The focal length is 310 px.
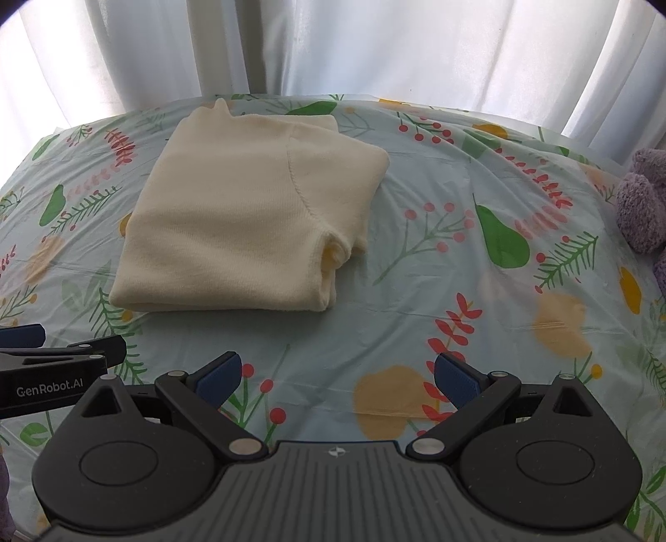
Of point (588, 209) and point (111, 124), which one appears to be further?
point (111, 124)

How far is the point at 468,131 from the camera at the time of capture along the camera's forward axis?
37.6 cm

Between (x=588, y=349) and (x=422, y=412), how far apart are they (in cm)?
17.8

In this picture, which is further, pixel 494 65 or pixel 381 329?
pixel 494 65

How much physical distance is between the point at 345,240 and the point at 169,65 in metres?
0.476

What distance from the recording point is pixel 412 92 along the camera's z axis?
45.4 cm

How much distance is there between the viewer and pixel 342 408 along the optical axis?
205 mm

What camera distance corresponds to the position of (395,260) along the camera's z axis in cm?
26.8

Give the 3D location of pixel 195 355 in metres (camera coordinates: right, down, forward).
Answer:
(-0.110, 0.056, 0.219)

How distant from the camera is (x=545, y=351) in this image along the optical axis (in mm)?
226

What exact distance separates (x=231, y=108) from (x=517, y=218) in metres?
0.412

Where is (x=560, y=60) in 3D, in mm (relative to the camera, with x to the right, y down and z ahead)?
(363, -361, 305)

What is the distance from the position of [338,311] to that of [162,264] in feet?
0.479

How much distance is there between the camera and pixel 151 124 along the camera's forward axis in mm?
383

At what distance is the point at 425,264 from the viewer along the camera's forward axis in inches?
10.58

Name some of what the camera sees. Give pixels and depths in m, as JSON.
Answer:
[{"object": "white curtain", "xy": [375, 46], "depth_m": 0.380}, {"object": "floral tablecloth", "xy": [458, 292], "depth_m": 0.257}, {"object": "cream sweater", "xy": [250, 217], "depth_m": 0.233}]

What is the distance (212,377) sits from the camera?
102mm

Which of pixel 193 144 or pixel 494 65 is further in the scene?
pixel 494 65
